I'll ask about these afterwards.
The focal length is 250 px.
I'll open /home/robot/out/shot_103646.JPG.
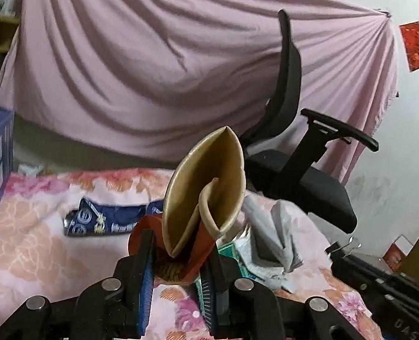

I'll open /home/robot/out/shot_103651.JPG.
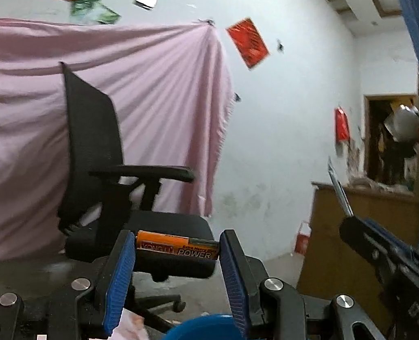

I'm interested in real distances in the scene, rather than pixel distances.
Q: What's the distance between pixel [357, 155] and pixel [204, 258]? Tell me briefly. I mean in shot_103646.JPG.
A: Roughly 135.3 cm.
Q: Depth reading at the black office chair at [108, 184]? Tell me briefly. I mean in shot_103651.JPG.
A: That's 50.2 cm.
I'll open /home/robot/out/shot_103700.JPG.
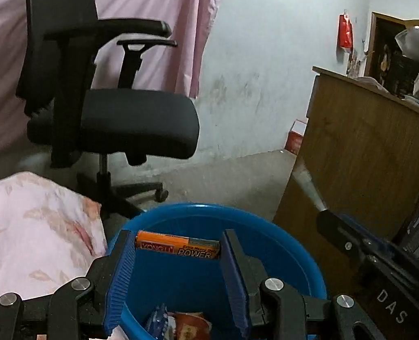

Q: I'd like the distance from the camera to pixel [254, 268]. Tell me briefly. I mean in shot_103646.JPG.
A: 24.1 cm.
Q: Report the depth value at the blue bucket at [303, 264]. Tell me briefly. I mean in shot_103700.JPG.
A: The blue bucket at [303, 264] sits about 31.4 cm away.
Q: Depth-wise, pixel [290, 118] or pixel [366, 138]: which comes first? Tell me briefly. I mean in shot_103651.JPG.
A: Pixel [290, 118] sits closer.
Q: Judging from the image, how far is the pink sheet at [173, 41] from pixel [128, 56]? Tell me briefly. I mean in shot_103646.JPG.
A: They're about 19.6 cm apart.
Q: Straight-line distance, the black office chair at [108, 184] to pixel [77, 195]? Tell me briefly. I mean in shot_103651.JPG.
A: roughly 14.7 cm
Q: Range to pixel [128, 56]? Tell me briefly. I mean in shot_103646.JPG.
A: Around 88.8 cm.
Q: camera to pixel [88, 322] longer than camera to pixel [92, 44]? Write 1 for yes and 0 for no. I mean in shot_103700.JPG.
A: 0
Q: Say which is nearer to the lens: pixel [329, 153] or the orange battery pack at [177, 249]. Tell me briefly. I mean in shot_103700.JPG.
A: The orange battery pack at [177, 249] is the nearer one.
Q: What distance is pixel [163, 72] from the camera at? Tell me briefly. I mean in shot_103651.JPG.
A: It's roughly 114.7 cm from the lens.
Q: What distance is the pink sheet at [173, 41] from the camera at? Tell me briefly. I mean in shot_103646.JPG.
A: It's 91.4 cm away.
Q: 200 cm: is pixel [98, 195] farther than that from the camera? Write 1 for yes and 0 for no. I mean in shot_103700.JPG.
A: 0
